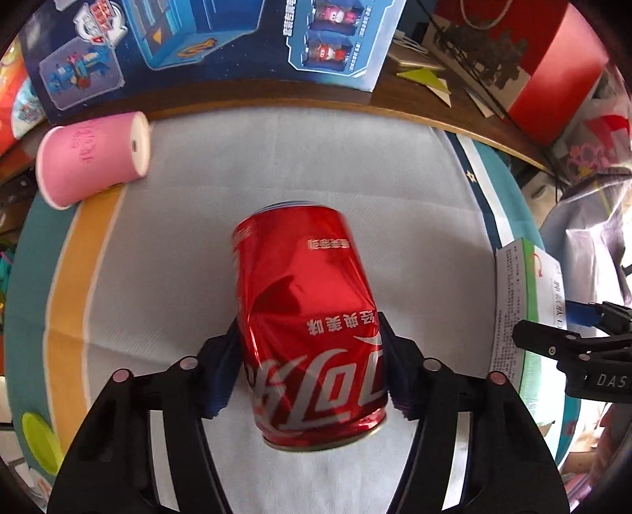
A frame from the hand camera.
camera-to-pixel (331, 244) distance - 10 centimeters
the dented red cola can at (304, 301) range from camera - 8 centimeters
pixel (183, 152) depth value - 16 centimeters
